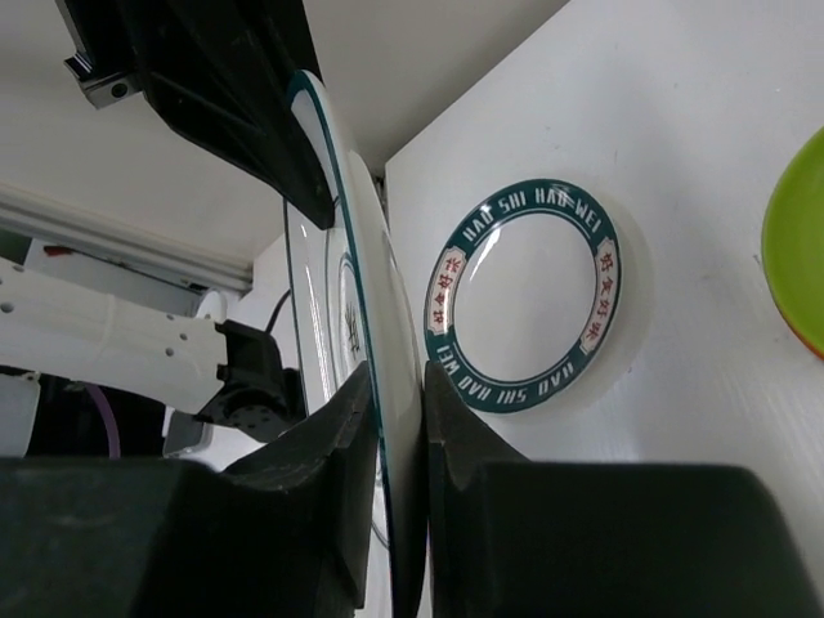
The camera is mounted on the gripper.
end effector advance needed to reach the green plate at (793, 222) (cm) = 11
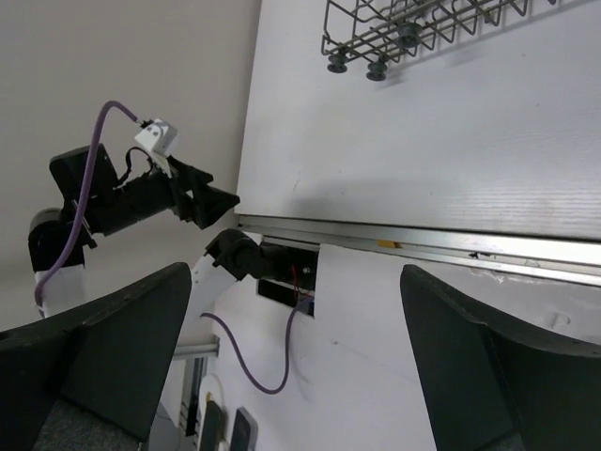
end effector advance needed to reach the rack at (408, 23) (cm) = 39
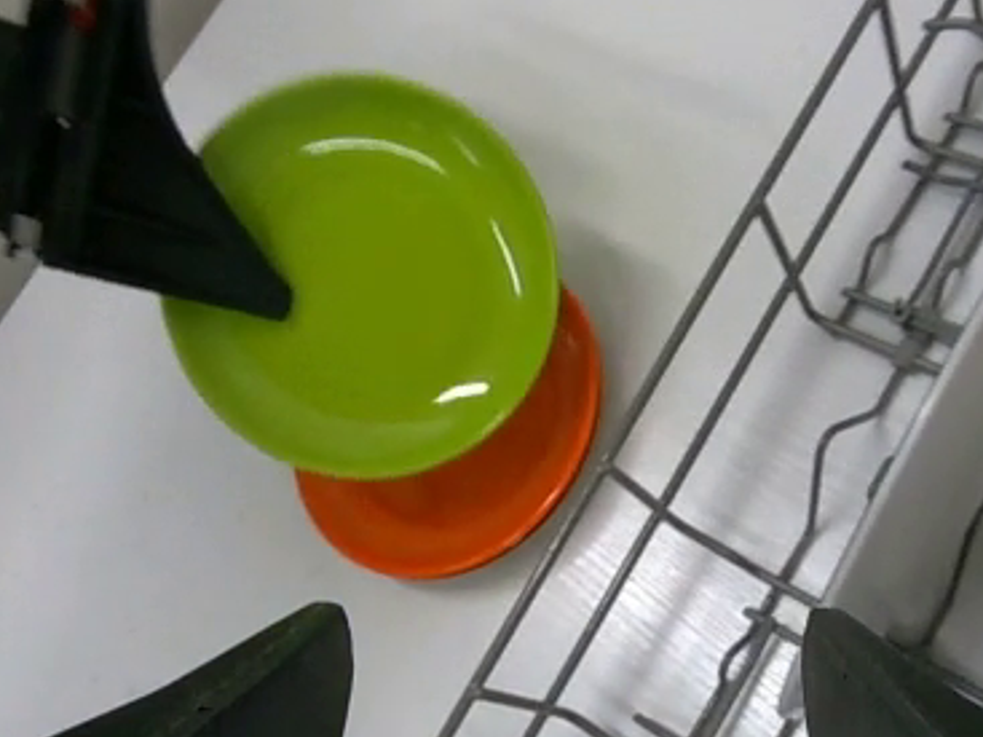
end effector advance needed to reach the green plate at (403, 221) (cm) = 26
